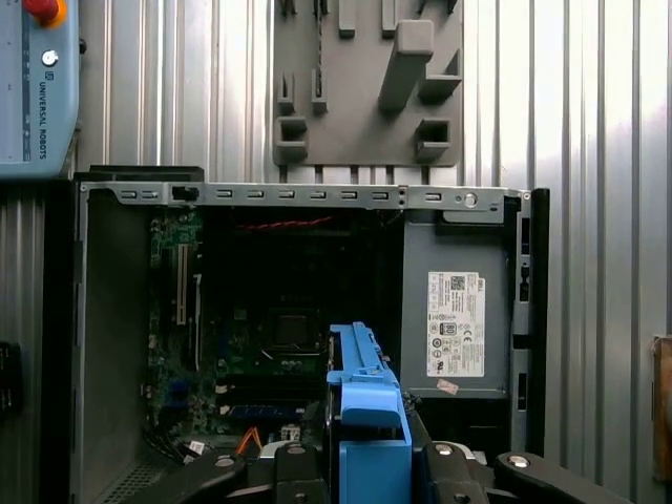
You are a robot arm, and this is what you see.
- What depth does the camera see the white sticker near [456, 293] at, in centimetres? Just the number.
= 30.6
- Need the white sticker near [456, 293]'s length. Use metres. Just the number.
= 0.077
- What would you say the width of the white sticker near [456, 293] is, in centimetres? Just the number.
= 4.2
